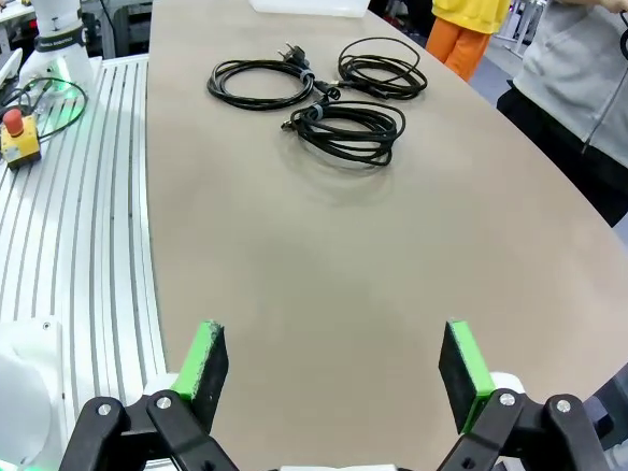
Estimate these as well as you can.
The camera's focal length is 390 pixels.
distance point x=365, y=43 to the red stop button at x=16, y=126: 72 cm
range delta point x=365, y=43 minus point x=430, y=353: 47 cm
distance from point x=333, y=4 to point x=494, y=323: 84 cm
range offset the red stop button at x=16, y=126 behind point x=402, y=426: 28 cm
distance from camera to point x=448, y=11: 161 cm
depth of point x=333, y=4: 85 cm
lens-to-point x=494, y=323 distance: 33 cm
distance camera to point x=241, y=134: 47 cm
